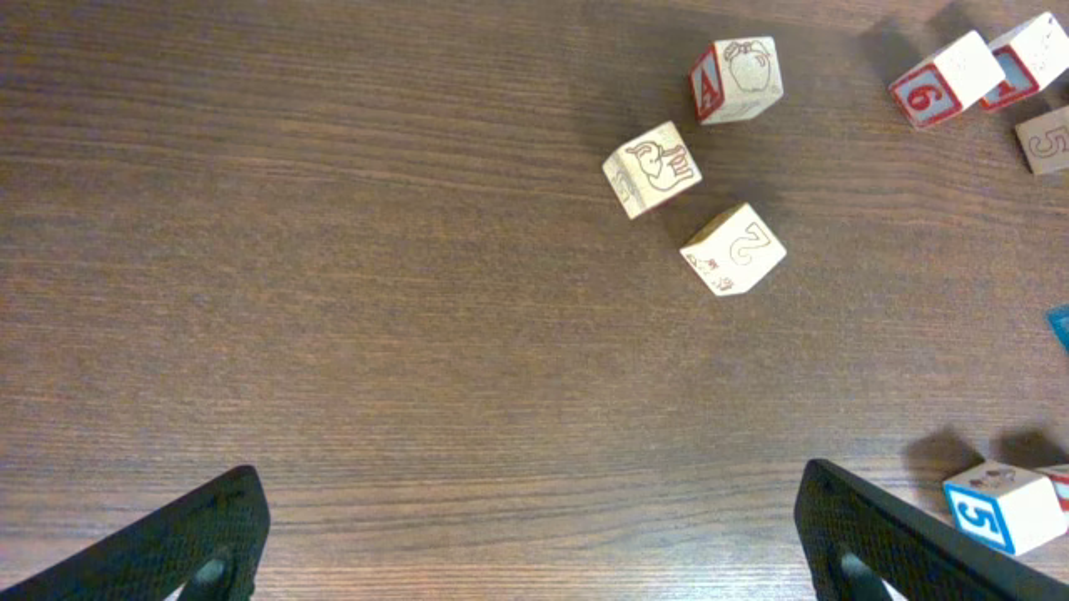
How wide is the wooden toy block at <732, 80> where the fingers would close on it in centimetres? 4.1 cm.
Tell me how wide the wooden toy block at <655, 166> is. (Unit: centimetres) 3.8 cm.
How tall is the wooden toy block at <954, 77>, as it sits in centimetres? 3.1 cm.
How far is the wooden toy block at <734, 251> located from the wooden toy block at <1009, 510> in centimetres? 18.2 cm.
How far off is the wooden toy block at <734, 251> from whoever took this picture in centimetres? 24.6 cm.
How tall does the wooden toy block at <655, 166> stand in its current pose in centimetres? 3.1 cm.
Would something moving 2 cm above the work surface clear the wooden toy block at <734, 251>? No.
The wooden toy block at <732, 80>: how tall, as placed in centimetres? 3.1 cm.
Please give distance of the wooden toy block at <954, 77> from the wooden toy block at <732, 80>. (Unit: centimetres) 11.9 cm.
